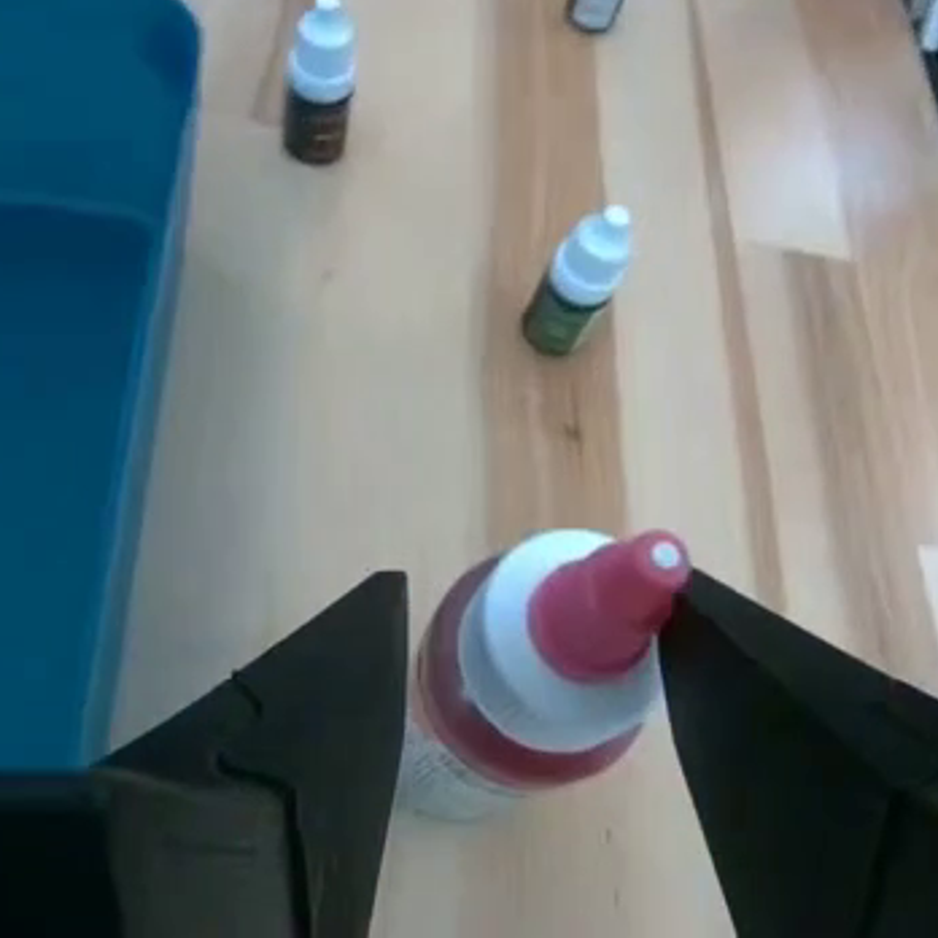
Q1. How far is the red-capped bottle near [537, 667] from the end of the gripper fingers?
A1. About 0.007 m from the red-capped bottle near [537, 667].

